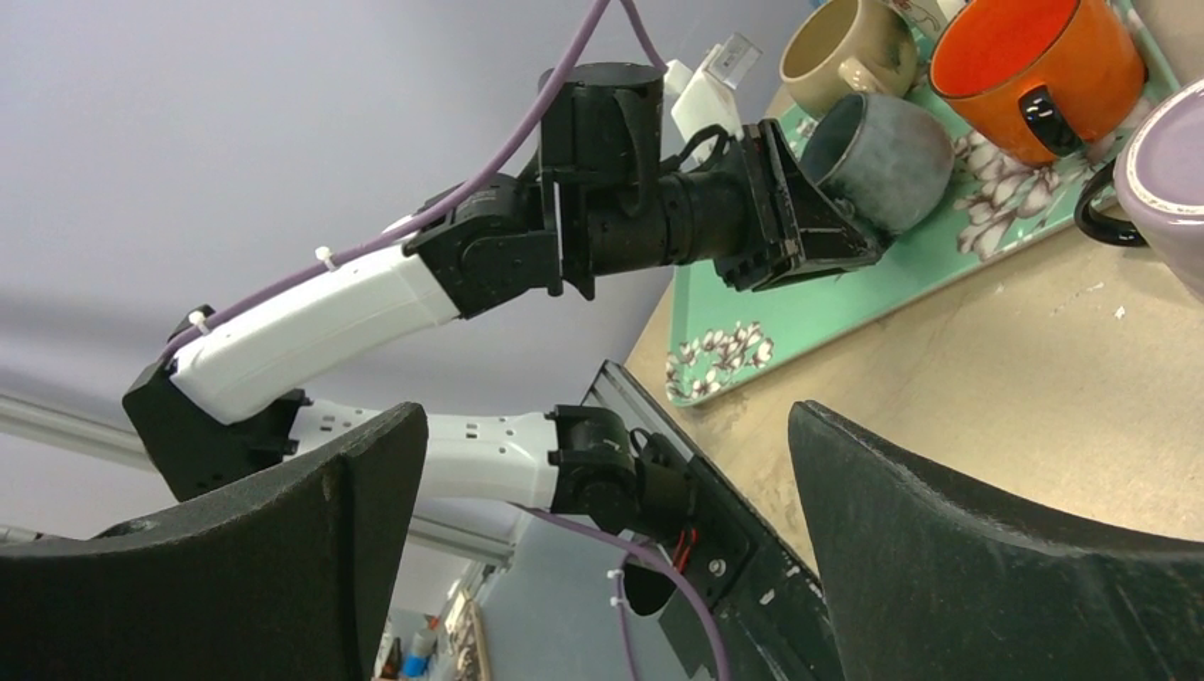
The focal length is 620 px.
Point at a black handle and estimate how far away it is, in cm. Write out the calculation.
Pixel: (1051, 128)
Edge pixels: (1027, 92), (1069, 153)
Apparent span = sqrt((1069 - 1027)^2 + (153 - 92)^2) = 74 px
True span: about 4.0 cm
Distance = focal length * true span / apparent span = 620 * 4.0 / 74 = 33.5 cm
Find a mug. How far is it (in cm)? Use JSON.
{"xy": [851, 53], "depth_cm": 48.2}
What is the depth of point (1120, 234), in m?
0.32
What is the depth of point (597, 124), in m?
0.31
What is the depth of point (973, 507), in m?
0.08
